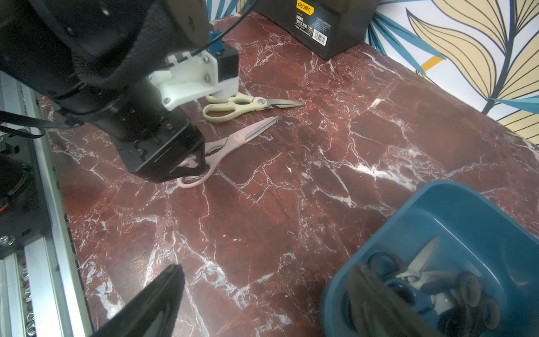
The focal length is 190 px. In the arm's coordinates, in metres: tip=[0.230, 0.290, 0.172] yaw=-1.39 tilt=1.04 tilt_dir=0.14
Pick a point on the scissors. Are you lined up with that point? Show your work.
Scissors: at (240, 103)
Spot straight below the gripper: (257, 288)
Gap right in the picture ≈ -0.041 m
Gap up in the picture ≈ 0.292 m
Picture right, in the arm's axes = (cos(yaw), sin(yaw)) = (cos(-1.39), sin(-1.39)) = (0.180, -0.984)
Picture up, in the arm's axes = (-sin(yaw), cos(yaw)) = (0.984, 0.180)
Move = gap right × picture right + gap up × picture up = -0.041 × (0.180, -0.984) + 0.292 × (0.984, 0.180) = (0.280, 0.093) m
New position = tip + move = (0.230, 0.290) + (0.280, 0.093) = (0.510, 0.383) m
Length of the move = √(0.280² + 0.093²) = 0.295 m
Lined up (within 0.02 m)? 0.295 ≥ 0.02, so no
